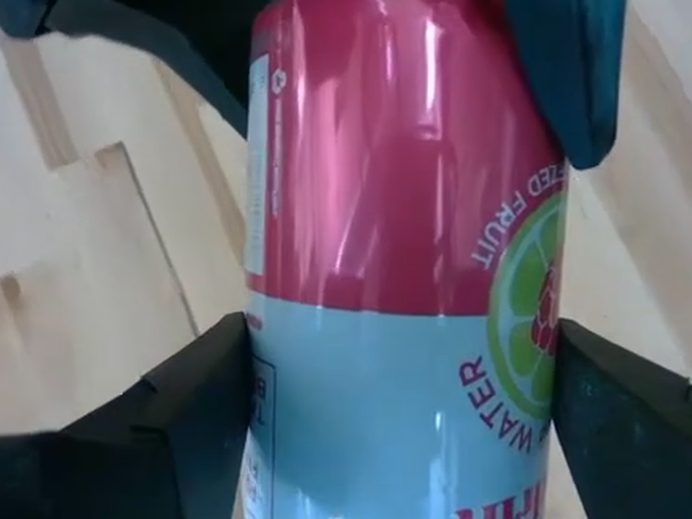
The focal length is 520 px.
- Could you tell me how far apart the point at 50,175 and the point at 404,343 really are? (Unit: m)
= 0.268
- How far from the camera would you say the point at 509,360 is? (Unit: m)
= 0.085
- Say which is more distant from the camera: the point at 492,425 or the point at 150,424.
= point at 492,425
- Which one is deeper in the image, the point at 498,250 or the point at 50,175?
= point at 50,175
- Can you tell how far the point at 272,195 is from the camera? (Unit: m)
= 0.090
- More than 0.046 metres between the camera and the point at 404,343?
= yes
